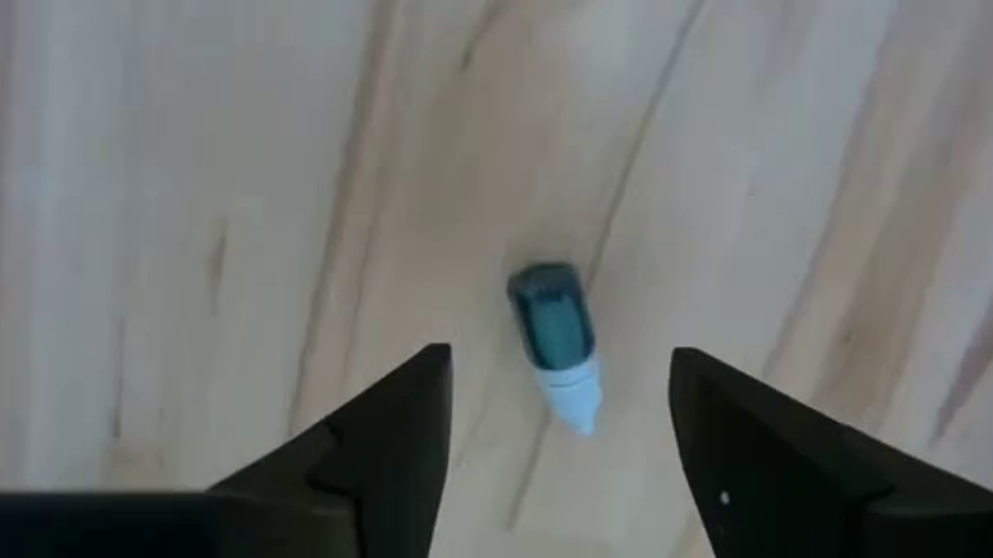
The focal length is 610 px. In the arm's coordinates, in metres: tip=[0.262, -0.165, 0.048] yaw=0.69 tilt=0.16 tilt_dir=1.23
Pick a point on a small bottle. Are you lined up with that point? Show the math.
Small bottle: at (556, 344)
Spot straight below the gripper: (522, 293)
Gap right in the picture ~ 0.007 m
Gap up in the picture ~ -0.012 m
Picture right, in the arm's axes = (cos(yaw), sin(yaw)) = (cos(0.69), sin(0.69)) = (0.771, 0.637)
Picture up, in the arm's axes = (-sin(yaw), cos(yaw)) = (-0.637, 0.771)
Move = gap right * picture right + gap up * picture up = 0.007 * (0.771, 0.637) + (-0.012) * (-0.637, 0.771) = (0.013, -0.005) m
New position = tip + move = (0.262, -0.165) + (0.013, -0.005) = (0.275, -0.170) m
Length of the move = sqrt(0.013**2 + (-0.005)**2) = 0.014 m
Lined up (within 0.02 m)? 0.014 < 0.02, so yes
